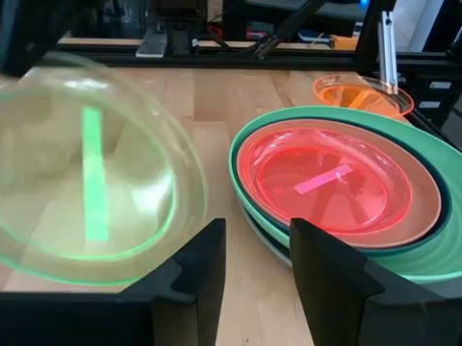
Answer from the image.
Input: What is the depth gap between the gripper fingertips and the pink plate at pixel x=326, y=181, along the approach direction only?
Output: 8.4in
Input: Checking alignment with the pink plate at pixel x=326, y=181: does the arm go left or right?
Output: right
